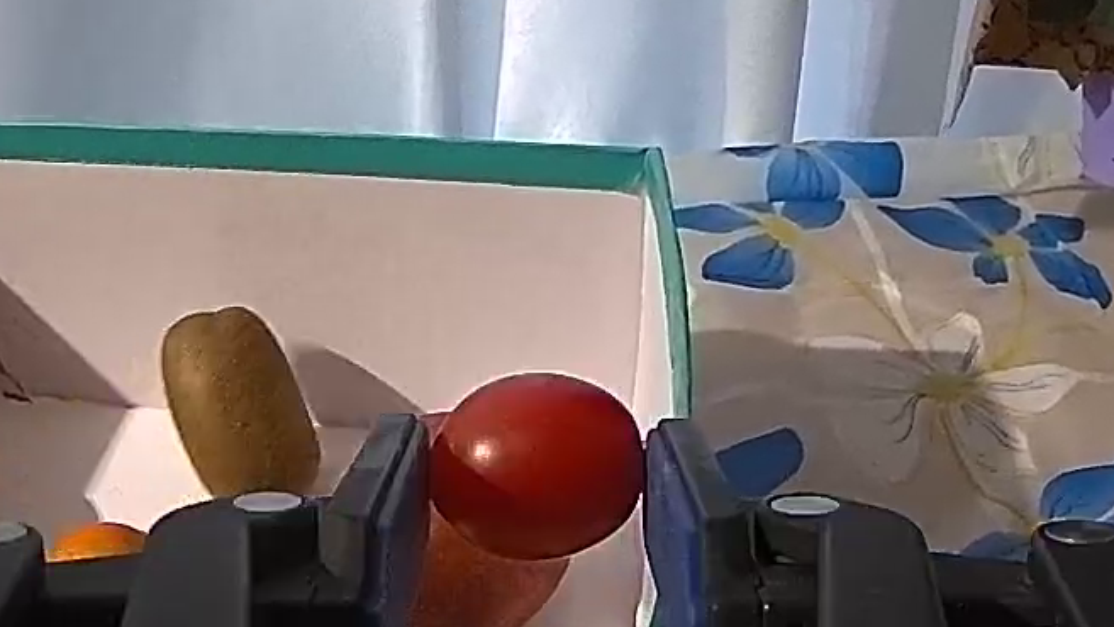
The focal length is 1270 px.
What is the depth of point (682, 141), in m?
0.631
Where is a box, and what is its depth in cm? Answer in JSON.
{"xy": [21, 270], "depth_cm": 40.3}
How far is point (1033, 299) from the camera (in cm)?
48.7
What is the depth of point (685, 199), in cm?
55.4
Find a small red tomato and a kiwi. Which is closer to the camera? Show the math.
Small red tomato: pixel (538, 468), depth ≈ 12.9 cm
Kiwi: pixel (238, 407), depth ≈ 31.5 cm
Compare the depths: 12.9 < 31.5
Closer: small red tomato
